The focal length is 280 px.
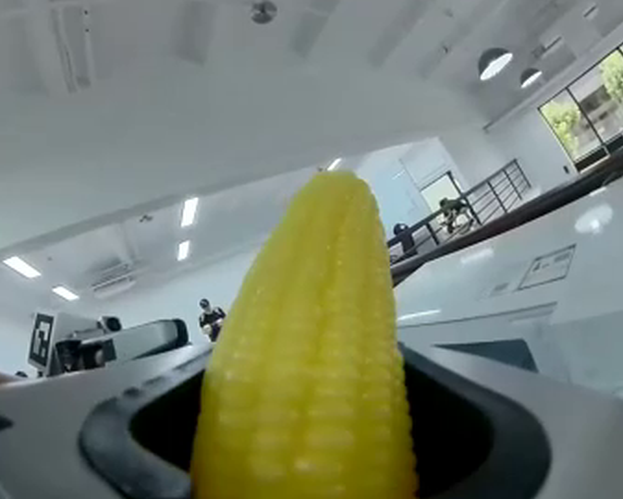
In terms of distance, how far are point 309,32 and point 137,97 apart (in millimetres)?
2192

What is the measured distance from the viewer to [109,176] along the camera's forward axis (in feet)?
5.987

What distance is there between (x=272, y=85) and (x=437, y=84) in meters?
3.952

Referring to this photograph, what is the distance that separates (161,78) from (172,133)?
642 mm

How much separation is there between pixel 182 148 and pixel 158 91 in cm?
65.4

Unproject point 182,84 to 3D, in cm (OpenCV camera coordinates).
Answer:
(-126.4, -154.8, 224.3)

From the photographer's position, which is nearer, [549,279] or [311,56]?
[549,279]

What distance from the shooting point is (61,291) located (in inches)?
162.00

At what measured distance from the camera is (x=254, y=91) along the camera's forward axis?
8.707ft

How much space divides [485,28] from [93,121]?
232.30 inches

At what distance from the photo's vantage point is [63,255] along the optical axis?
13.533 ft

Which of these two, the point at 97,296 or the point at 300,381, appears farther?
the point at 97,296

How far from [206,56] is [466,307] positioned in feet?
9.989

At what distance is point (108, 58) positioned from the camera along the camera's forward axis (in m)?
1.794

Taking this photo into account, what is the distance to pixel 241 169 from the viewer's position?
239.3cm

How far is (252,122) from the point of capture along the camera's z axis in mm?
2556

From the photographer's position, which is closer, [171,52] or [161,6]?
[161,6]

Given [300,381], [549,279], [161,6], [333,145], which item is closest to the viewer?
[300,381]

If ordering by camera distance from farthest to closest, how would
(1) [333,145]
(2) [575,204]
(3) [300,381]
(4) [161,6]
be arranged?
(1) [333,145] → (4) [161,6] → (2) [575,204] → (3) [300,381]

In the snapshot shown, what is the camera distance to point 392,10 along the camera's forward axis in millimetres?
2877

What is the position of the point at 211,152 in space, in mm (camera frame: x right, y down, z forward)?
(-889, -837, 2283)

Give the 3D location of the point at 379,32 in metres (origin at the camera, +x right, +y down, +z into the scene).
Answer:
(1.009, -3.122, 3.243)

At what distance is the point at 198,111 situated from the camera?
229.1 cm
